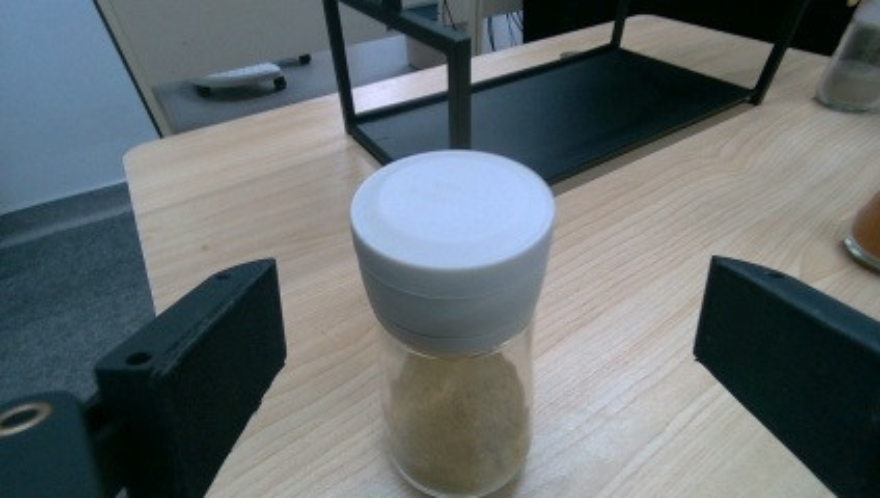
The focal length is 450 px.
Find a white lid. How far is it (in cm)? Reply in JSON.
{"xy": [453, 210], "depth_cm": 12.5}
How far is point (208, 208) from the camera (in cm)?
36.6
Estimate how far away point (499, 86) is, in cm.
51.4
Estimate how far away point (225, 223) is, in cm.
35.1
